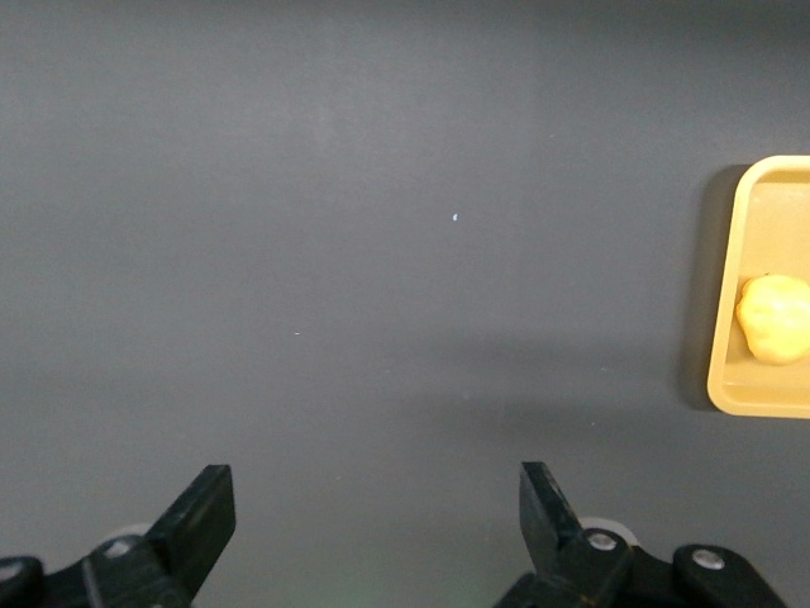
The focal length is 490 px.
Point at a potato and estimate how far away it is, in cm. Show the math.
Position in the image: (775, 318)
Edges: (772, 275), (772, 364)
Apparent span = 364 − 275 = 89 px
True span ≈ 9.1 cm
Distance = focal length × true span ÷ apparent span = 490 × 9.1 ÷ 89 = 50.1 cm
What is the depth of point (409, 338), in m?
0.548
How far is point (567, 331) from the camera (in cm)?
53.5
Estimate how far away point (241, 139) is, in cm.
51.6
